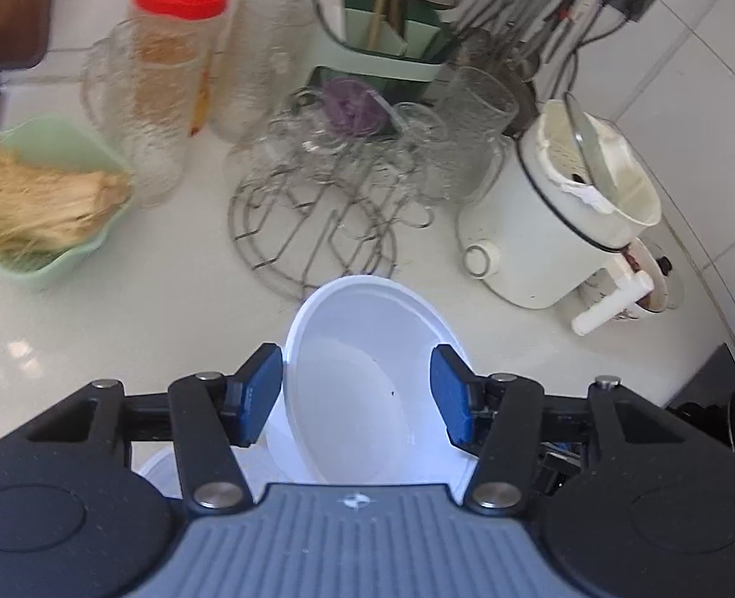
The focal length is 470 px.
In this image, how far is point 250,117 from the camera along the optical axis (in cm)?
43.4

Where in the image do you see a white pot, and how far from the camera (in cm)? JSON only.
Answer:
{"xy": [555, 209], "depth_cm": 41.3}

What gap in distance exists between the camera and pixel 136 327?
330 mm

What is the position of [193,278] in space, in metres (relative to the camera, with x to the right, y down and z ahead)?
(-0.143, -0.015, 0.372)

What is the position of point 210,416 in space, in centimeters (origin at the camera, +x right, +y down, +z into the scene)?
(-3.0, 2.3, 8.5)

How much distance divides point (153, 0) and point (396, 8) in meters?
0.237

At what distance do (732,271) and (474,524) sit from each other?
40.44 inches

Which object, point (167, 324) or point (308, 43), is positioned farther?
point (308, 43)

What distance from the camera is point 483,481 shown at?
67 mm

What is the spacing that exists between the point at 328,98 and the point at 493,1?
25.4 centimetres

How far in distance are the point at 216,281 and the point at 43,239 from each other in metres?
0.150

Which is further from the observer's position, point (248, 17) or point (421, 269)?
point (421, 269)

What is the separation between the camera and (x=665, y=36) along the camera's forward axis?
0.717 metres

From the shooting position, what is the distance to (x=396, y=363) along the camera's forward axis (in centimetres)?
20.8

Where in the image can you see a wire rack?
[316,240]

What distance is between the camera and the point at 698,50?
0.716 m

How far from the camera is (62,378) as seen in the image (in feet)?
0.932

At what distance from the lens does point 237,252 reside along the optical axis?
0.403 m

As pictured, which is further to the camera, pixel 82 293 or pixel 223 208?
pixel 223 208
